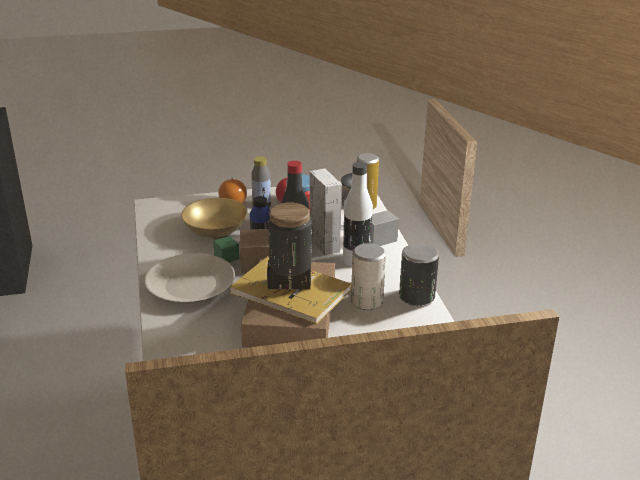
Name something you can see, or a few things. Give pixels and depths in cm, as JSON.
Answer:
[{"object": "can", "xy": [368, 276], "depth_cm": 162.6}]

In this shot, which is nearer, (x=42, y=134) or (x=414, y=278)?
(x=414, y=278)

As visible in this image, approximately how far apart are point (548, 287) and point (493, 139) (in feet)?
4.60

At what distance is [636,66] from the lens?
12.915ft

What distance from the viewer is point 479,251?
3.38 metres

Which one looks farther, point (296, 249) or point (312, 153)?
point (312, 153)

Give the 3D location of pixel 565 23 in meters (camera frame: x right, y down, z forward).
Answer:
(1.216, -1.072, 4.123)

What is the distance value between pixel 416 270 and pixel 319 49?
404.3 cm

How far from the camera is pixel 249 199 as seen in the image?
208.1cm

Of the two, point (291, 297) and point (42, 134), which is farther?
point (42, 134)

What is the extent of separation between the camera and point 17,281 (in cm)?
306.0

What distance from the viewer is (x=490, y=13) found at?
4.42 metres

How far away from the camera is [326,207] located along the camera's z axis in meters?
1.79

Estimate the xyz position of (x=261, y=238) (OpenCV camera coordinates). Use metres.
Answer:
(-0.125, -0.003, 1.784)

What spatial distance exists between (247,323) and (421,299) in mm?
364

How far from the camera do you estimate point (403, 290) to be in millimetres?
1681

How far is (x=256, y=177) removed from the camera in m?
1.99

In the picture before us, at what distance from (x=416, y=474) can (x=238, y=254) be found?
2.269 ft
